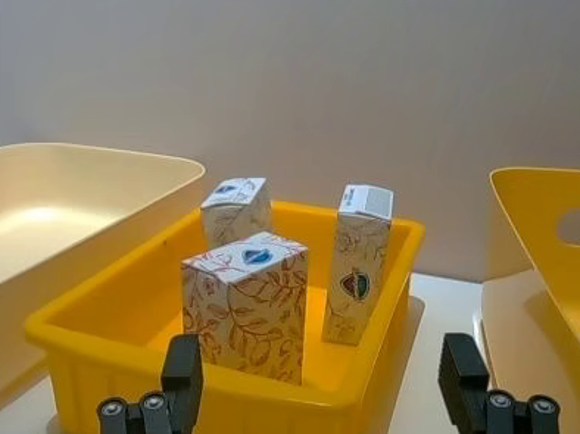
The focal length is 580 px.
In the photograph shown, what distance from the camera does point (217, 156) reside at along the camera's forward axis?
568 millimetres

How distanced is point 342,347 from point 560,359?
18.9cm

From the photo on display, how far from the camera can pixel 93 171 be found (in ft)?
2.028

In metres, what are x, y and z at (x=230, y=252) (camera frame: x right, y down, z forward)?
(-0.032, 0.019, 0.306)

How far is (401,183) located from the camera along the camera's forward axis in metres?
0.511

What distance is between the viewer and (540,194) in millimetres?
435

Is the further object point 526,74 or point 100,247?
point 526,74

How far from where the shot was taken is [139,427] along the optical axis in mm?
142

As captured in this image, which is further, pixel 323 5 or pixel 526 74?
pixel 323 5

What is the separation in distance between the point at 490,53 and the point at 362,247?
198 millimetres

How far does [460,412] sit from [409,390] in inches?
8.88

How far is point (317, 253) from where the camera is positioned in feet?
1.568

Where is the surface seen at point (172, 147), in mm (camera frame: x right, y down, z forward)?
(-118, -69, 583)

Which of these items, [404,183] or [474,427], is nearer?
[474,427]

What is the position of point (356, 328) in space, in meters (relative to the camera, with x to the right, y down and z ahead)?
(0.046, 0.077, 0.397)

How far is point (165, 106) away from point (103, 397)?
0.346m

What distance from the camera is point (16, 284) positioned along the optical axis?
0.332 meters

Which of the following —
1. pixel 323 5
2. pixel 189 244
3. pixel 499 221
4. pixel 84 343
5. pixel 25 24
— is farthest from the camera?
pixel 25 24

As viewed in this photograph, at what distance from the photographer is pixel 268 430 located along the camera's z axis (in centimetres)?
25.8

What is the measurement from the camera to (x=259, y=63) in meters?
0.521

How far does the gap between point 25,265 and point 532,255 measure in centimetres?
43.9

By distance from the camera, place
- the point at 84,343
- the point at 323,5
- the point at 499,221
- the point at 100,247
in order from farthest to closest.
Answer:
the point at 323,5, the point at 100,247, the point at 499,221, the point at 84,343

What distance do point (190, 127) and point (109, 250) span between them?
19.7 centimetres
